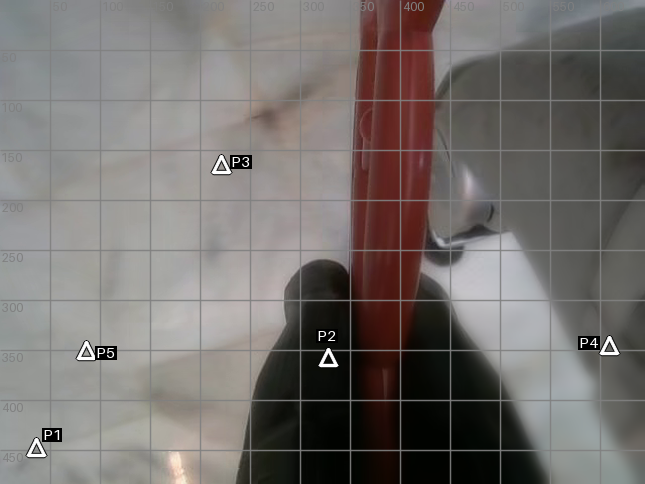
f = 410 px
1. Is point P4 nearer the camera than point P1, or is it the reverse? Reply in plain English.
point P4
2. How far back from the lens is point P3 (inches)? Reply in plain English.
Roughly 24.4 in.
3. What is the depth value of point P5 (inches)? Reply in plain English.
About 30.5 in.
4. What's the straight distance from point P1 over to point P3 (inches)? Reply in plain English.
My estimate is 28.3 in.
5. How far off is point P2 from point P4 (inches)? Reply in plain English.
Approximately 3.2 in.
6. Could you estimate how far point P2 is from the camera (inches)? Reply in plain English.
It's about 2.4 in away.
